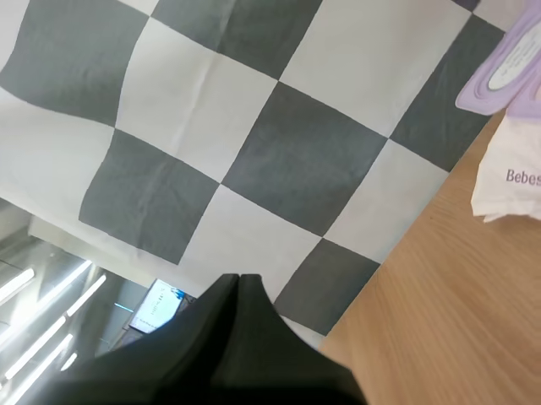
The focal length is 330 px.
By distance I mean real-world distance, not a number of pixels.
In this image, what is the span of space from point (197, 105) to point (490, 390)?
1.269 ft

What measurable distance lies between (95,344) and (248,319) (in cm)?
507.2

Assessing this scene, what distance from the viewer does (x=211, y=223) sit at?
45.7cm

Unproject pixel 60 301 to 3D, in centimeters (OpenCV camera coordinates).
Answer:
(-255.8, 118.5, 385.1)

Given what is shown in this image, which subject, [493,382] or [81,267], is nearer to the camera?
[493,382]

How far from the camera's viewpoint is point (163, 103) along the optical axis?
1.296 ft

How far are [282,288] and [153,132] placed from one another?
11.15 inches

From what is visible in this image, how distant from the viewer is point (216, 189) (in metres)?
0.439

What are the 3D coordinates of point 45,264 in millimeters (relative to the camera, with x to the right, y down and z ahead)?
(-2613, 711, 3675)

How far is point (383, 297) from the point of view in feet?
1.346

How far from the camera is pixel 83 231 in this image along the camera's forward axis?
0.477m

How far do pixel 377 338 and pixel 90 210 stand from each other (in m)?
0.415

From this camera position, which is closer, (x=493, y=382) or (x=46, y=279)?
(x=493, y=382)

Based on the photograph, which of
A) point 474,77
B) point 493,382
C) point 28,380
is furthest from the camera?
point 28,380

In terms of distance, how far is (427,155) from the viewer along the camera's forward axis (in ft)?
1.314

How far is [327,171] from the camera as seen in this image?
0.419 m

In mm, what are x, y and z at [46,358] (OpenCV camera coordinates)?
(-2572, 1750, 3632)

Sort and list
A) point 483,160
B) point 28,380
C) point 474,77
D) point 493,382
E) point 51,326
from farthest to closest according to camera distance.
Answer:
point 51,326
point 28,380
point 474,77
point 483,160
point 493,382

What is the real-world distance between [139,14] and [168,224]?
260mm

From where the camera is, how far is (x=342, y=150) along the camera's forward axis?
0.410m

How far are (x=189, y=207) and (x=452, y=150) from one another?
1.129 ft

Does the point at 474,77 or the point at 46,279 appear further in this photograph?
the point at 46,279

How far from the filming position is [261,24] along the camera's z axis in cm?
34.2
